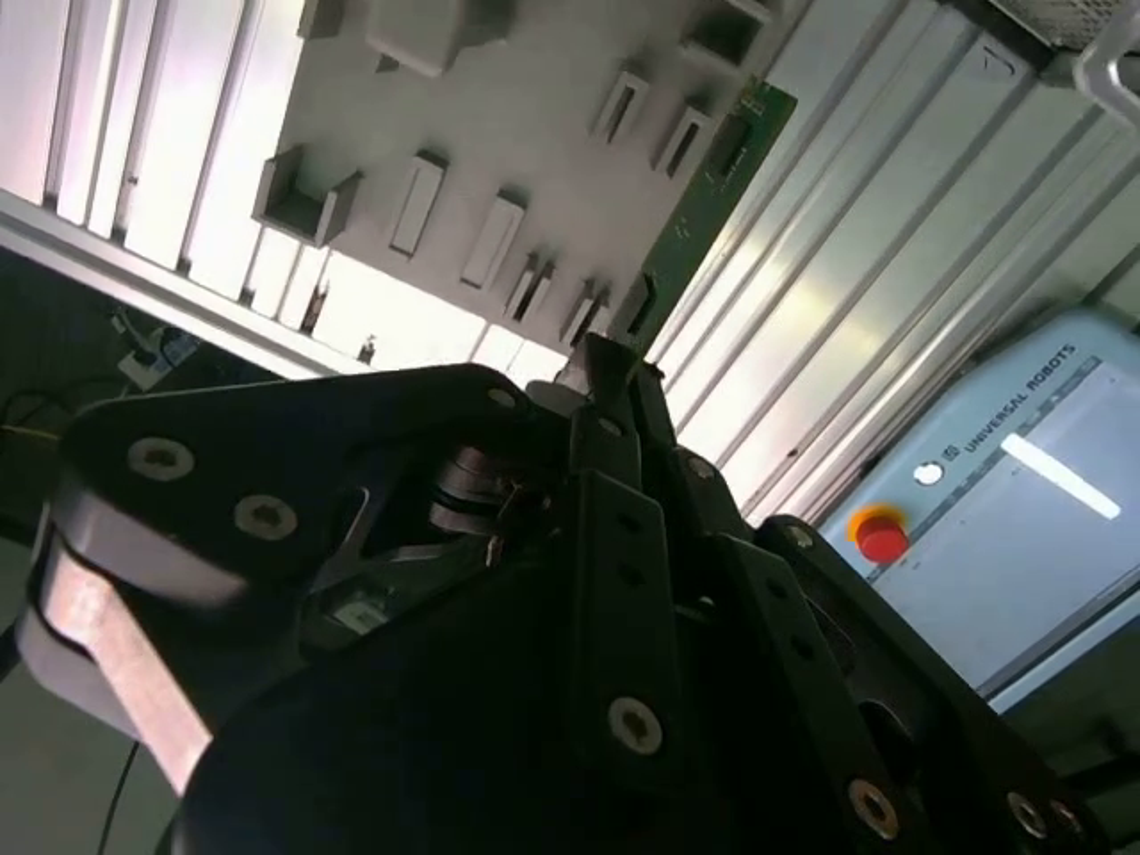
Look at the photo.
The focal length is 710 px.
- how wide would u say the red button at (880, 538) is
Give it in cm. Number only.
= 2.8
